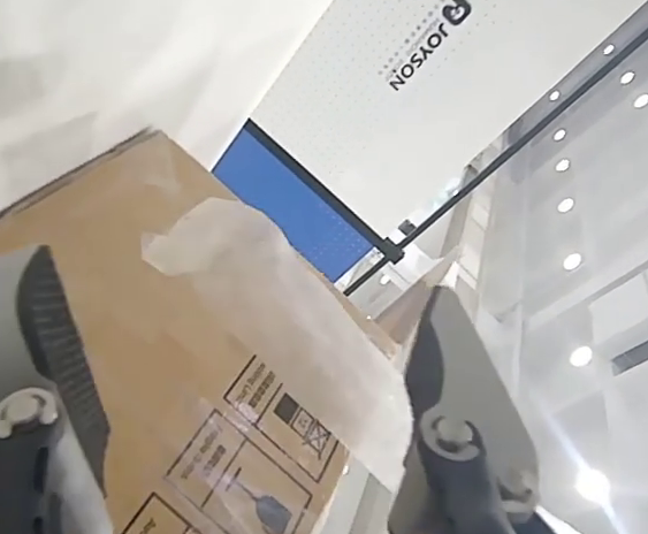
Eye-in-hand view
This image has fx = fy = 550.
**Question:** Depth to the point at (347, 99), please.
**Answer:** That's 2.39 meters.

**Question:** What's the depth of the point at (496, 56) in this frame?
**Answer:** Roughly 2.15 meters from the viewpoint.

**Question:** Where along the depth axis is the point at (412, 176), counting from the camera?
**Answer:** I'd estimate 2.47 meters.

**Question:** Quick one: depth of the point at (47, 18)?
**Answer:** Maybe 0.13 meters.

